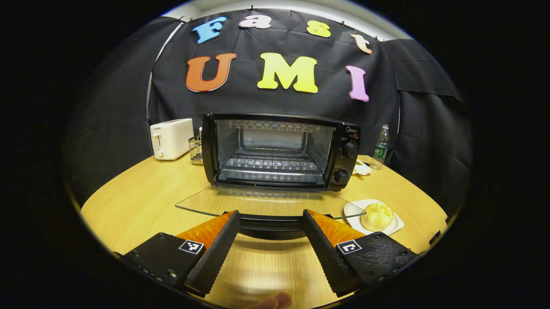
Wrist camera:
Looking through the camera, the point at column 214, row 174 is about 28.5 centimeters away.
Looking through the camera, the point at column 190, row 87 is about 55.6 centimeters away.
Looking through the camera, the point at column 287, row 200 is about 28.2 centimeters away.
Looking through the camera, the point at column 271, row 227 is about 13.5 centimeters away.
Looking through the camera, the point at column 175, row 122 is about 39.0 centimeters away.
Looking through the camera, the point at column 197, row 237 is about 7.6 centimeters away.
